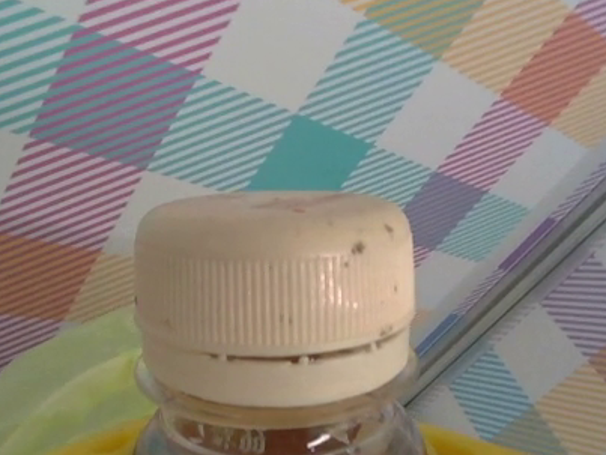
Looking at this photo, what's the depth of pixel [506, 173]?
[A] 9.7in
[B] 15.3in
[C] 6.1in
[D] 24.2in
[D] 24.2in
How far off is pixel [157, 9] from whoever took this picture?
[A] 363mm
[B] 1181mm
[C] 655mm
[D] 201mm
[A] 363mm
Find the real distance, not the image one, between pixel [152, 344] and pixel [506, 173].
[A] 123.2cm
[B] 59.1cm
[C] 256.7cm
[B] 59.1cm
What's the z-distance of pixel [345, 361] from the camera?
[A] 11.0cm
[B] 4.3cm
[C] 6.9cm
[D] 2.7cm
[C] 6.9cm
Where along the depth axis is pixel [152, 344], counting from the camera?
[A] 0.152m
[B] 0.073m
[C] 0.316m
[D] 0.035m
[B] 0.073m
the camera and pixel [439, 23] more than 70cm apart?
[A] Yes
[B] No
[B] No
